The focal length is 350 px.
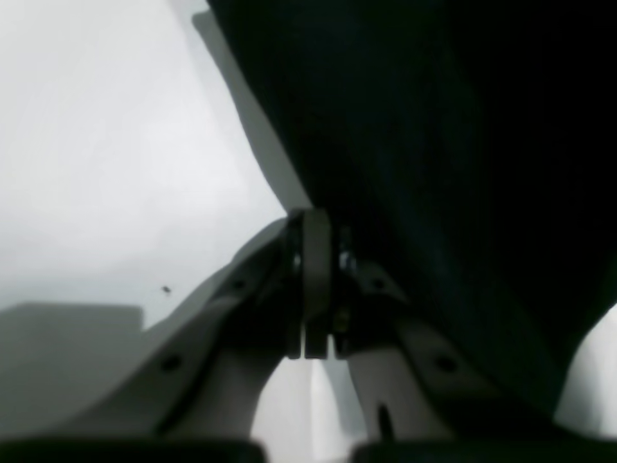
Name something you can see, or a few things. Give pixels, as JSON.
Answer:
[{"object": "black fabric", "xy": [472, 161]}]

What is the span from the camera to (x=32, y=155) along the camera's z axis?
0.276ft

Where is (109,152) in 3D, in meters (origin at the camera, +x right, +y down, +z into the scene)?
(-0.051, -0.020, 0.089)

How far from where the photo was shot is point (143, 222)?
0.304 ft

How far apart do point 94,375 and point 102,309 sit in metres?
0.017

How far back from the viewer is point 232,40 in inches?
3.79

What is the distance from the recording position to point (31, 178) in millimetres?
84

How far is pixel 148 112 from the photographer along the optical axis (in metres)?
0.092

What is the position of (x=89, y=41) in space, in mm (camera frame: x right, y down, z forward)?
(-54, -47, 87)

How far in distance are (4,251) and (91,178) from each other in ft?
0.085

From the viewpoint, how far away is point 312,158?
103 millimetres

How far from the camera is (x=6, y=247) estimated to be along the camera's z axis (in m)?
0.084

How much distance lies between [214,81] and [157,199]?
36 millimetres

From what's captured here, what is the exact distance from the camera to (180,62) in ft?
0.307
